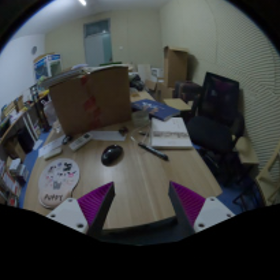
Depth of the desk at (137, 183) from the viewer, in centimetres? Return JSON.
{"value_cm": 37.7}

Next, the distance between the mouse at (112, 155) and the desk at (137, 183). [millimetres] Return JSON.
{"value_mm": 151}

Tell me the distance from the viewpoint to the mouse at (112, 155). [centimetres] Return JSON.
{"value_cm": 45.4}

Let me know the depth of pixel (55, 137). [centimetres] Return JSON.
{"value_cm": 62.5}

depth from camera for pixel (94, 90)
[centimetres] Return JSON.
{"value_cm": 51.8}

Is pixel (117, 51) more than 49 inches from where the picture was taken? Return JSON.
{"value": true}

